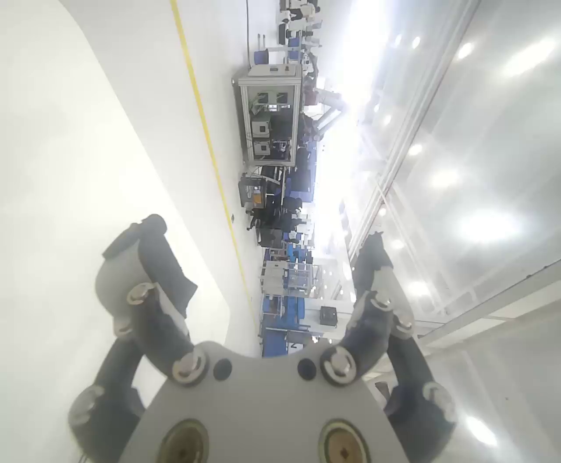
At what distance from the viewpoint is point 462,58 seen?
347.2 cm

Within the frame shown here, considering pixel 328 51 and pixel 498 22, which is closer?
pixel 498 22

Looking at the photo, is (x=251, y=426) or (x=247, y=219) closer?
(x=251, y=426)

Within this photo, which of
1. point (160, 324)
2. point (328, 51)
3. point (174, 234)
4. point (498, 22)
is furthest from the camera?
point (328, 51)

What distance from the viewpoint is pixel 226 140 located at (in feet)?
8.274

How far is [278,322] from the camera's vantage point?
5.701 m

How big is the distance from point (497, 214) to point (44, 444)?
15.647 feet

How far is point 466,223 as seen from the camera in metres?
3.513

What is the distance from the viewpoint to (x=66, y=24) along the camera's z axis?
0.219 m

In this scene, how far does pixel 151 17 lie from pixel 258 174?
228.7 centimetres

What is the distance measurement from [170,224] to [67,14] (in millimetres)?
312

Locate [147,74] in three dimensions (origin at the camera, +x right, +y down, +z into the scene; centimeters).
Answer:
(-77.8, -98.8, 124.6)

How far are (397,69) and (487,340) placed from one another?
19.062 feet

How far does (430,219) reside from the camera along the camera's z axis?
13.985 feet

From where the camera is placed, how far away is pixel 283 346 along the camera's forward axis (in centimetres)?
537.3

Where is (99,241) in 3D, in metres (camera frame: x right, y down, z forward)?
(-0.235, 0.016, 0.270)

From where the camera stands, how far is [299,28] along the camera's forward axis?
10.651 ft

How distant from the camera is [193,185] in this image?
6.138ft

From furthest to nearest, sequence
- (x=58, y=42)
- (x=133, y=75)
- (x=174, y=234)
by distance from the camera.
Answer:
1. (x=133, y=75)
2. (x=174, y=234)
3. (x=58, y=42)

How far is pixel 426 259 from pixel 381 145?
306.6cm

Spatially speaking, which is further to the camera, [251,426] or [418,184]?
[418,184]

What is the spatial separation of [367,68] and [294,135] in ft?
11.325

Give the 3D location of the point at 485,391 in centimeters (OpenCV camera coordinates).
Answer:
(365.3, 274.2, 330.8)
